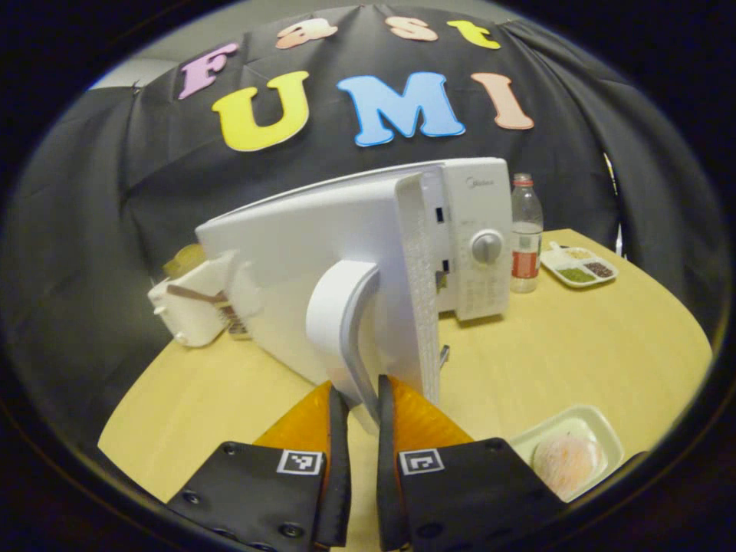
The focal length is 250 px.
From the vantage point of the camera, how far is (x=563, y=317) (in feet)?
0.990

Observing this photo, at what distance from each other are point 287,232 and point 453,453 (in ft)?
0.466

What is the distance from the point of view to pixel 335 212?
0.342 ft

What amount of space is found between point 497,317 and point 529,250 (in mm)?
137

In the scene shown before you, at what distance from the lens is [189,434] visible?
210 millimetres

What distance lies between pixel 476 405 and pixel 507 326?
16.2 centimetres

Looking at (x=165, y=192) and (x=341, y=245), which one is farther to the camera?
(x=165, y=192)

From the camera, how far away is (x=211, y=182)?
25.89 inches

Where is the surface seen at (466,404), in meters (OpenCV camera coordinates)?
(0.114, 0.167, 0.229)

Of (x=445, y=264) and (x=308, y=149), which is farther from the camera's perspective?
(x=308, y=149)

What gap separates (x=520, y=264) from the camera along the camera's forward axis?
359 mm

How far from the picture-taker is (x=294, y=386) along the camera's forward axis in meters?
0.305

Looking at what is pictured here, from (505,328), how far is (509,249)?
0.143 meters

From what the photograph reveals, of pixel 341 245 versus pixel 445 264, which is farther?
pixel 445 264

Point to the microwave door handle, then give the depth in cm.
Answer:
(340, 322), 9.1 cm

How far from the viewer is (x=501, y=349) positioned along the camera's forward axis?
292 mm

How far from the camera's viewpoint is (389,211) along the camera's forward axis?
9.1cm

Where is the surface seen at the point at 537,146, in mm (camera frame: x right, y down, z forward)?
(667, -579, 652)
